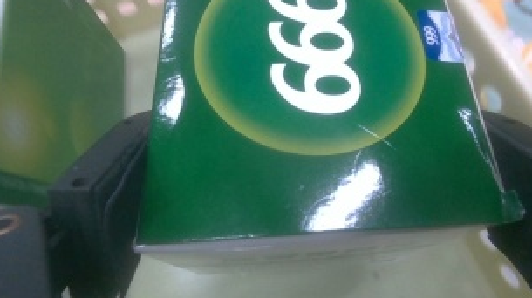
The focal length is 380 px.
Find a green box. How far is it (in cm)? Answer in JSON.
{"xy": [321, 157], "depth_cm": 7.3}
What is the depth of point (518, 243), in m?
0.075
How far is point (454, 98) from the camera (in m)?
0.079
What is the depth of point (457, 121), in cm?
7.7
